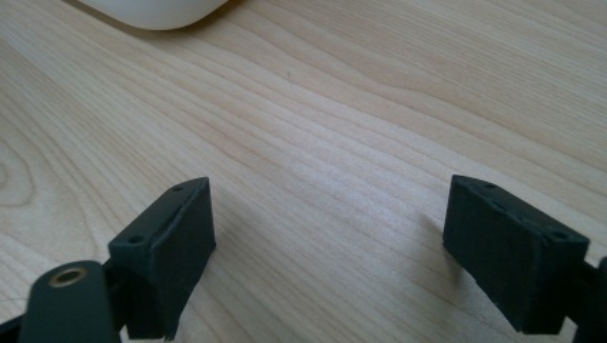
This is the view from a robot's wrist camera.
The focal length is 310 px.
I need to know: is the surface at (186, 135) over 200 millimetres from the camera? True or false?
Answer: false
Is the distance from the camera to the surface at (457, 195) greater than the distance to the surface at (102, 209)? True or false?
Answer: false
the surface at (185, 49) further than 400 millimetres from cam
True or false?
Answer: false
What is the distance between the camera and the surface at (430, 86)? [millimeters]
Answer: 139 millimetres
Let me know how far beyond the surface at (352, 133) the surface at (324, 29) sits along the viewing direction. [millimeters]
Answer: 31 millimetres
Tell me the distance between the surface at (324, 29) and the surface at (457, 195). [millimeters]
Answer: 114 millimetres
